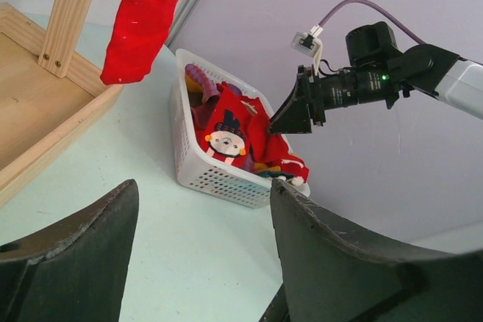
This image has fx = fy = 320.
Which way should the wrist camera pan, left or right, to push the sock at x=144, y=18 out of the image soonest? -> right
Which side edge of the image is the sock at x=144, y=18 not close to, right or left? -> right
